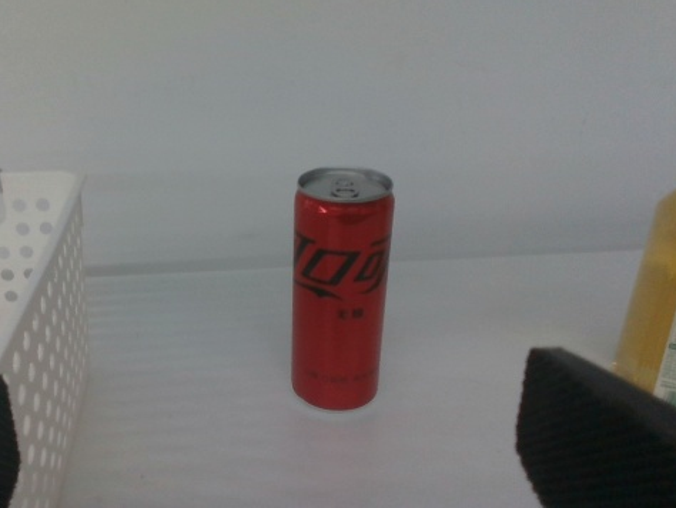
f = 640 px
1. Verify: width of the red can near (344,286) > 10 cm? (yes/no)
No.
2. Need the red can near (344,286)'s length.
About 14.8 cm.
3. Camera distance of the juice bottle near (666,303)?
About 36.8 cm.
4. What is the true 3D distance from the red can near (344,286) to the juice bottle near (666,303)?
About 18.5 cm.
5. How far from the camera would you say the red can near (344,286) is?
About 35.4 cm.
